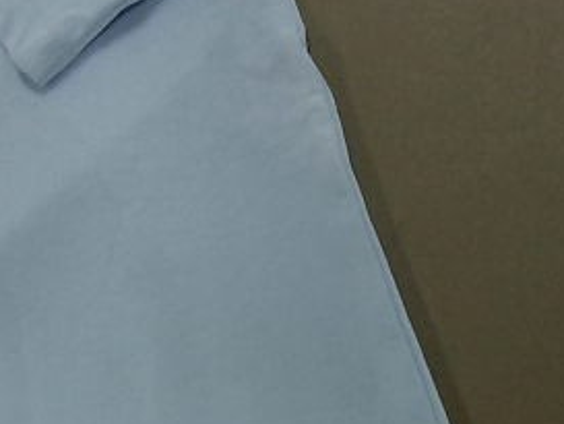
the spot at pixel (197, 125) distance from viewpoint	38.6 cm
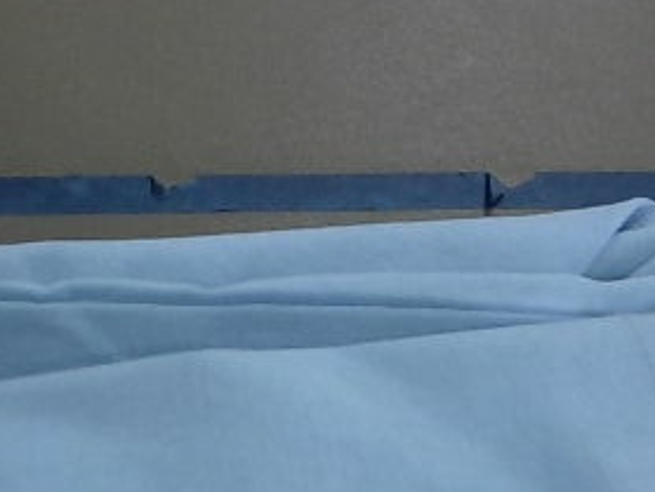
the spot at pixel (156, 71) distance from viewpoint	26.1 cm
